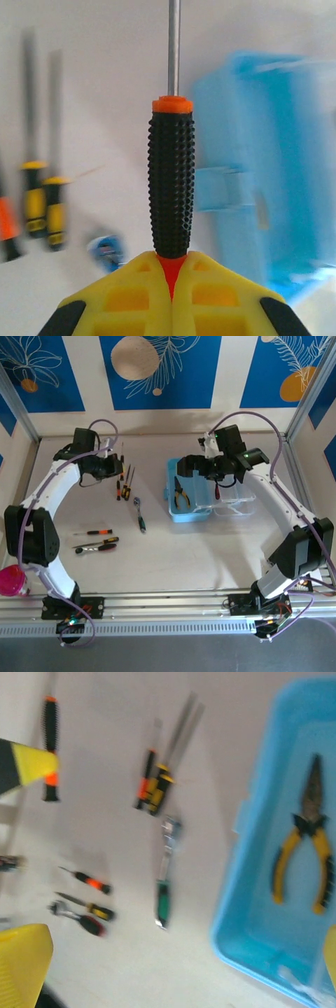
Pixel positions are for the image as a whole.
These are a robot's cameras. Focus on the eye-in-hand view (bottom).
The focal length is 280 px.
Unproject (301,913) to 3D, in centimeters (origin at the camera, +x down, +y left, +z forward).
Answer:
(7.6, -13.7, 27.4)

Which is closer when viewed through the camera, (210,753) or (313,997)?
(313,997)

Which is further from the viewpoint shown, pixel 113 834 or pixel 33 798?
pixel 33 798

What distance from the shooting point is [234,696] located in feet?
1.17

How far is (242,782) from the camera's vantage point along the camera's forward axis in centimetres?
33.6

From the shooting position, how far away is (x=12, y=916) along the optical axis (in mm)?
637

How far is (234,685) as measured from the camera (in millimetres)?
359

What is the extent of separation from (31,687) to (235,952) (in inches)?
28.92

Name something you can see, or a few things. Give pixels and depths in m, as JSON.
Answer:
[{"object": "blue case", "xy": [248, 883], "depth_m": 0.291}]

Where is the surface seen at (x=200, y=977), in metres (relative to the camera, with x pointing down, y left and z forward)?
(0.171, -0.041, 0.338)

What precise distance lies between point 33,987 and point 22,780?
202 mm

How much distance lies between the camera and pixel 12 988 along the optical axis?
78 mm

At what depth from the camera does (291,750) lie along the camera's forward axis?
0.975ft

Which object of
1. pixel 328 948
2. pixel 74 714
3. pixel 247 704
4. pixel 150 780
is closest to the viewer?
pixel 328 948

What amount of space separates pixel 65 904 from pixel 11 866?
0.602ft

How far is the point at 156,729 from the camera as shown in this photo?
435mm

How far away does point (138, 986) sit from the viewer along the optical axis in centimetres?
39.5

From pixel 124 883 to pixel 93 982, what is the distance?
0.571 ft
